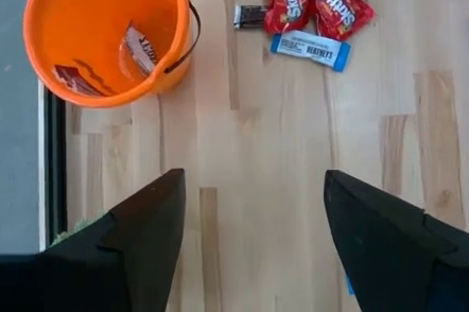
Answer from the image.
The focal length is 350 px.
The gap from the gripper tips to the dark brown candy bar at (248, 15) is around fourteen inches.
